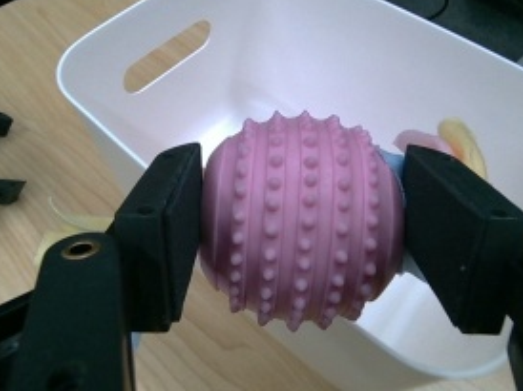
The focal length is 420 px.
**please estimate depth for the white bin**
~327 millimeters.

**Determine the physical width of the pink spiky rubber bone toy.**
~47 millimeters.

